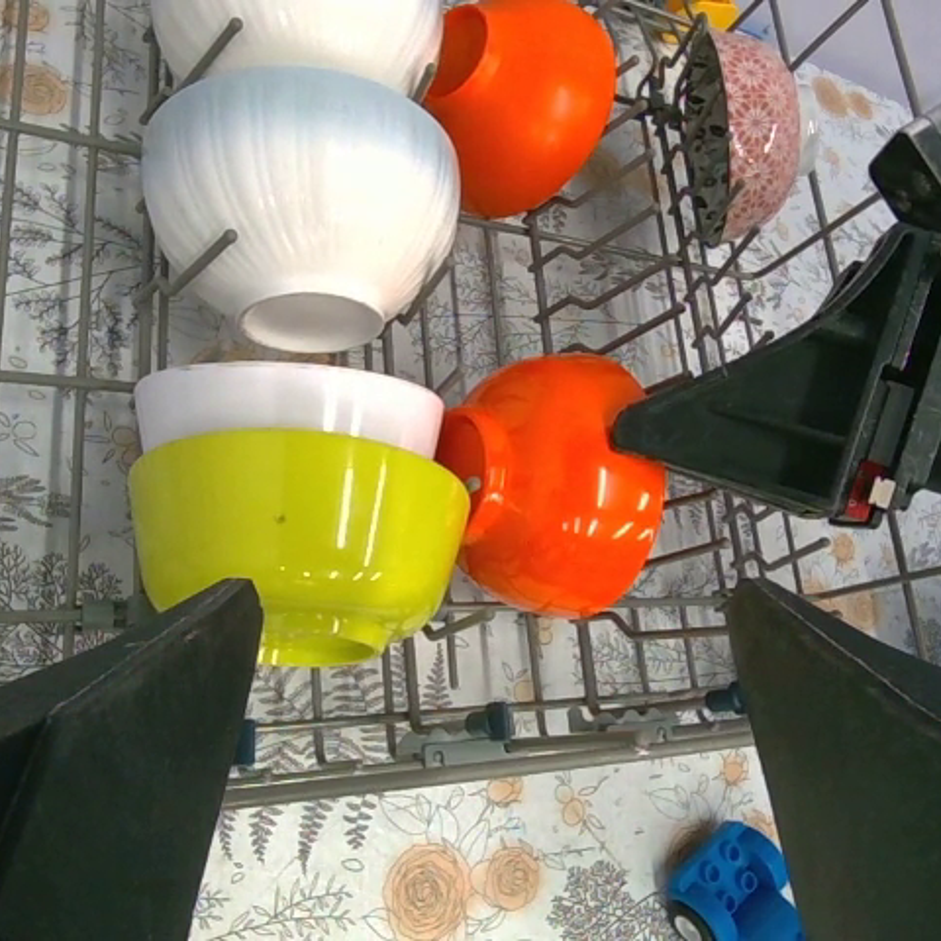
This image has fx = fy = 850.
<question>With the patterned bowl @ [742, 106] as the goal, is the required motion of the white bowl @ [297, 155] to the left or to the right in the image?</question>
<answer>right</answer>
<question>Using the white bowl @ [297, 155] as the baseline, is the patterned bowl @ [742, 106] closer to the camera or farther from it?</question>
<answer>farther</answer>
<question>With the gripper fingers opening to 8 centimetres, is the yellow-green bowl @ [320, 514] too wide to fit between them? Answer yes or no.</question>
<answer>Yes.</answer>
